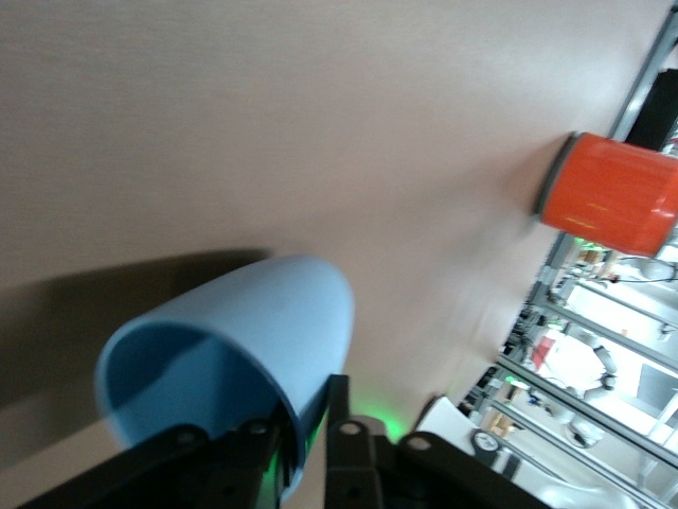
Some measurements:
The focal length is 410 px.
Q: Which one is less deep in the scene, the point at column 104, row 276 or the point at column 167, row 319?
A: The point at column 167, row 319
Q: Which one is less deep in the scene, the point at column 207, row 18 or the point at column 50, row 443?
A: The point at column 207, row 18
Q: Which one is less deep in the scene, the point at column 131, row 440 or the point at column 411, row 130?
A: The point at column 131, row 440
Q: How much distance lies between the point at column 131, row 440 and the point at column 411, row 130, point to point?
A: Approximately 24.5 cm
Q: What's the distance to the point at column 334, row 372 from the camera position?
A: Approximately 15.7 cm
